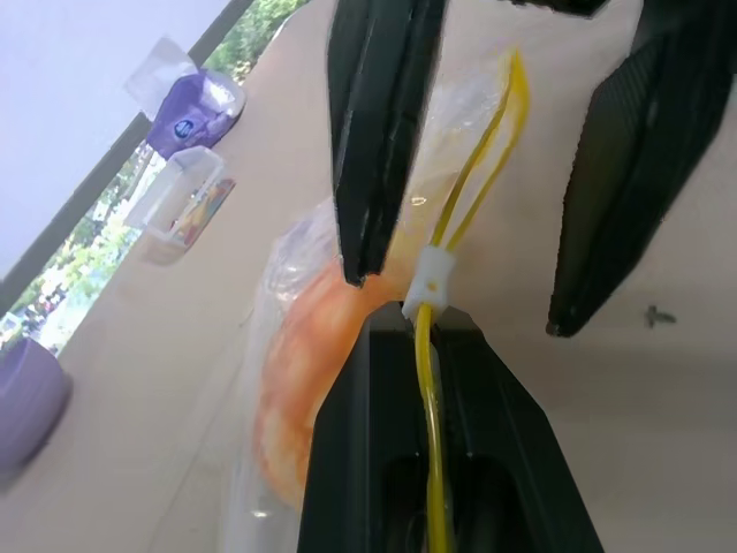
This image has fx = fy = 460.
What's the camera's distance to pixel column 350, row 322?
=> 134 mm
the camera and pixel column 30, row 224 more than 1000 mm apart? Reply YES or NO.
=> NO
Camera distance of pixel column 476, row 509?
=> 61 mm
